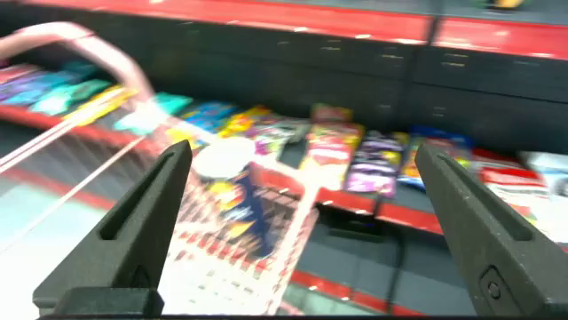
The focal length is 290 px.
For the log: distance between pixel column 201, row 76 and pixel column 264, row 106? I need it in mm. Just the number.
249
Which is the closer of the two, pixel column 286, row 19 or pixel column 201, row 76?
pixel column 286, row 19
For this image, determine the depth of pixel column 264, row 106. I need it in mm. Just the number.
1010
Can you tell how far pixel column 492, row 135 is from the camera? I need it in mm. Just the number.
802
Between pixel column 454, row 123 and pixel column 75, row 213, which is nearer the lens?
pixel column 454, row 123
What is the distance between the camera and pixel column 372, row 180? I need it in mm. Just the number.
716
